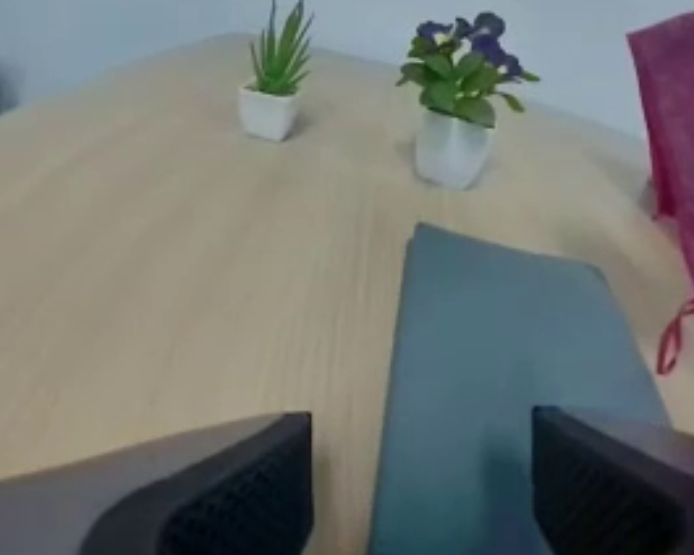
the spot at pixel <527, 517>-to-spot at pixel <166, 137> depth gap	8 in.
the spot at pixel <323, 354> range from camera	8 in.
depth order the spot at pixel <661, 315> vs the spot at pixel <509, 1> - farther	The spot at pixel <509, 1>.
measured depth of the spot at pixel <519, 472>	6 in.
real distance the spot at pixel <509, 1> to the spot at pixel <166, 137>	31 in.
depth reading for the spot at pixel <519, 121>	24 in.
